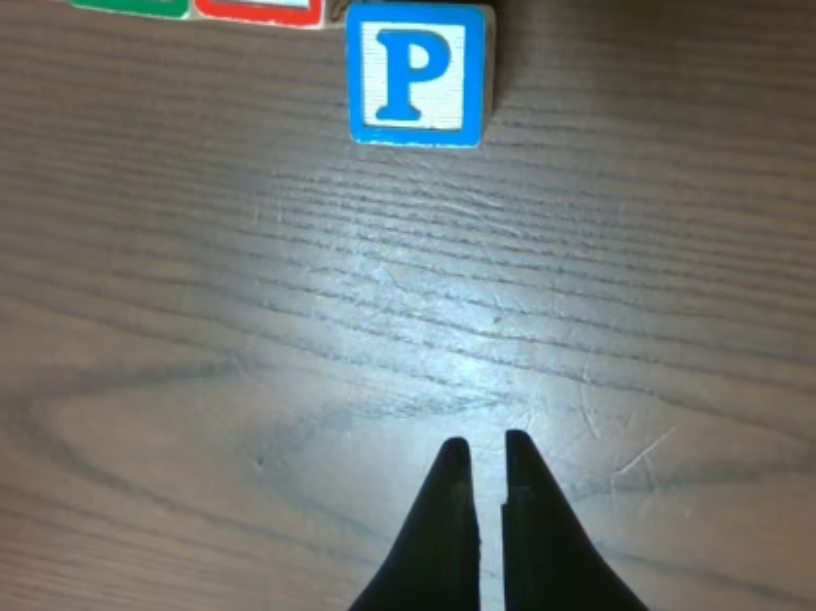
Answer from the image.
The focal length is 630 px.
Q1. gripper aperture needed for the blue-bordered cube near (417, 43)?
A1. 3.1 cm

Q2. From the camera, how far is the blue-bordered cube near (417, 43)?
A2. 13.4 cm

